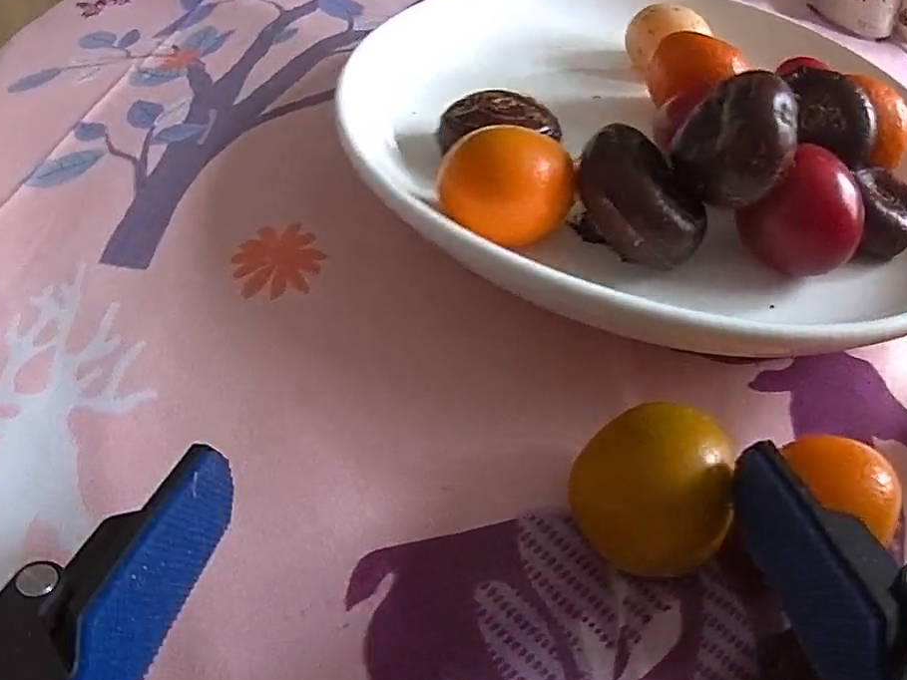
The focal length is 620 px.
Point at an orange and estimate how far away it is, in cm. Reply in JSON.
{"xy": [506, 180], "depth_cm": 16.0}
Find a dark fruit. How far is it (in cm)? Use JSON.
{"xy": [634, 198], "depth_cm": 15.6}
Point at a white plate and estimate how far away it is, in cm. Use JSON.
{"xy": [545, 37], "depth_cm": 28.6}
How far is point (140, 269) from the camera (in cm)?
19.0
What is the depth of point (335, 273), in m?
0.189
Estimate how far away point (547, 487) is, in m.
0.142
